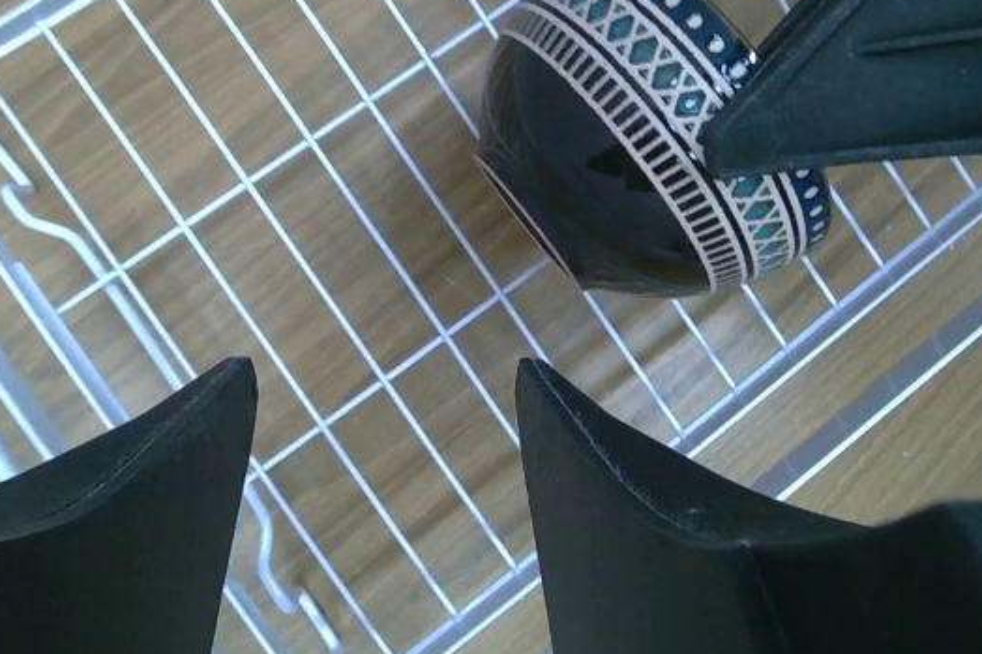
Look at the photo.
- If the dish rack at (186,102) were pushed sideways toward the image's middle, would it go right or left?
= right
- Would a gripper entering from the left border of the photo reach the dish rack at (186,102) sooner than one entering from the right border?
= yes
